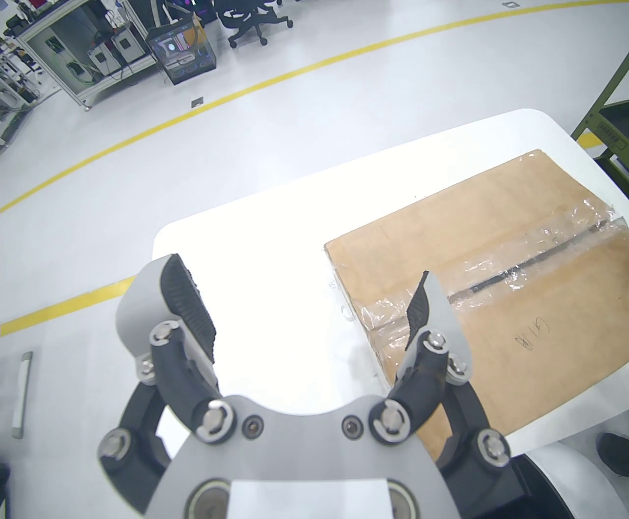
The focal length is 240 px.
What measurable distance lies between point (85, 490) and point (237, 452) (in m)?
1.67

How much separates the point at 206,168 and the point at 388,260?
1646mm

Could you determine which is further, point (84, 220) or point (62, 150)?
point (62, 150)

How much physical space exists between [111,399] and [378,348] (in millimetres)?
1452

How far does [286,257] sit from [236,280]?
11.4cm

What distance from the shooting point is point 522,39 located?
4.911 feet

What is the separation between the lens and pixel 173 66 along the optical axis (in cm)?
204.9

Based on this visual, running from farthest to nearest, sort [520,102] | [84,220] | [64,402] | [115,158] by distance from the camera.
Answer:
[115,158], [84,220], [520,102], [64,402]

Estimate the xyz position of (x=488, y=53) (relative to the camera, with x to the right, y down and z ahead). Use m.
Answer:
(1.279, -1.466, 1.488)

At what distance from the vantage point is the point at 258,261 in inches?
19.35

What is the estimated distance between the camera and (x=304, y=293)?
0.44 metres

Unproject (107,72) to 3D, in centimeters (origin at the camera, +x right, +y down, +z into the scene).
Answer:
(-208.2, -197.8, 222.8)

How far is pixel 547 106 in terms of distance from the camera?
3.998 ft

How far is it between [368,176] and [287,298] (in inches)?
12.65

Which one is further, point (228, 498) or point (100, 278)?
point (100, 278)

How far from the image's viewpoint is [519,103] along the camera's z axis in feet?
4.15

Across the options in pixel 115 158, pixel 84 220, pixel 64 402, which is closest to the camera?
pixel 64 402

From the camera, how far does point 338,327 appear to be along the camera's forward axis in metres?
0.41

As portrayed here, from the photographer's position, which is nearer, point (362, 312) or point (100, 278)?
point (362, 312)

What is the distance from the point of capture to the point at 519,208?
0.26 metres

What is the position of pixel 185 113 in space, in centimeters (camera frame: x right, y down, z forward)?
(-103.1, -125.5, 191.7)

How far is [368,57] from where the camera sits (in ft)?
5.60

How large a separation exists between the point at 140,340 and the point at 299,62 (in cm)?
244.3
